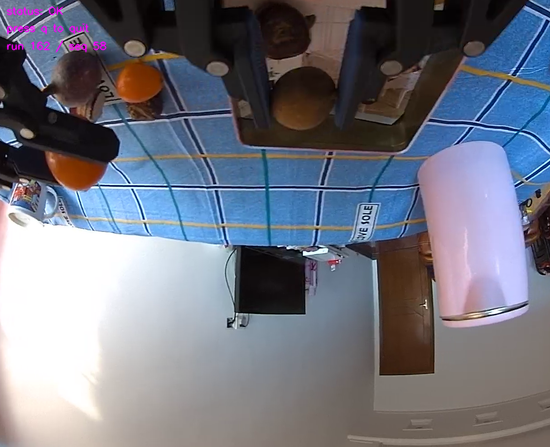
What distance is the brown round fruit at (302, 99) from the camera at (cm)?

9.8

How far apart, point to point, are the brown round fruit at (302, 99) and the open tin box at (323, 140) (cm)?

13.7

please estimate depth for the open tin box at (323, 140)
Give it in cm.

23.0

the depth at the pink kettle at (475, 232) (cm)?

24.7

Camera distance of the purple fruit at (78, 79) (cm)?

16.0

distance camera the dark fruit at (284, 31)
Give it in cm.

13.9

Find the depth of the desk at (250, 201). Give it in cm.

42.0

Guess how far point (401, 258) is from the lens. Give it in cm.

410.6

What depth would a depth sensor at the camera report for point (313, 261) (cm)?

253.9

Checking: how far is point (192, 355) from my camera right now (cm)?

146.3

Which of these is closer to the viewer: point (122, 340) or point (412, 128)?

point (412, 128)

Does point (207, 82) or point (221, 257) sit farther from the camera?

point (221, 257)

